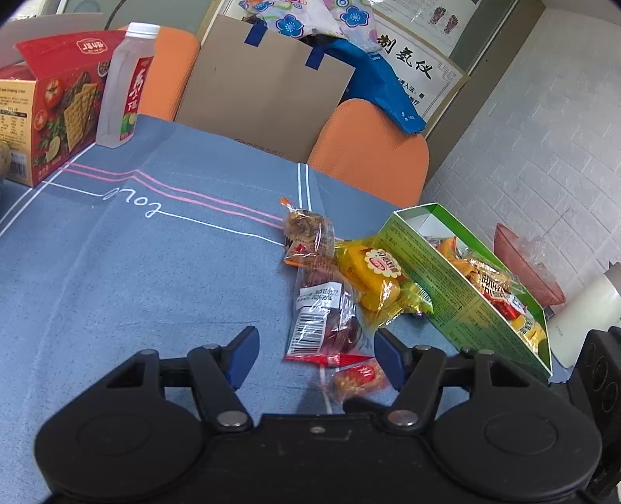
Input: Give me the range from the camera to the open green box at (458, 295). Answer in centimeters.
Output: It's about 28.2 centimeters away.
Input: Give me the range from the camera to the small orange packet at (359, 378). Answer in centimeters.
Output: It's about 18.4 centimeters away.
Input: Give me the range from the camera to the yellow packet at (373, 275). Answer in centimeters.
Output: It's about 25.9 centimeters away.
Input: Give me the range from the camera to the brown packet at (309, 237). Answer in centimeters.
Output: It's about 25.7 centimeters away.
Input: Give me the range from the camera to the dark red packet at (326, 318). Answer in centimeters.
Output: It's about 19.7 centimeters away.
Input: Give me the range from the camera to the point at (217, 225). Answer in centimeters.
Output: It's about 25.8 centimeters away.
